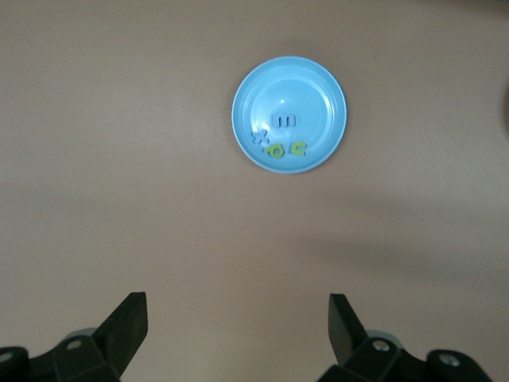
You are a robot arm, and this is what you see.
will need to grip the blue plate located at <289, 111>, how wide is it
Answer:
19.8 centimetres.
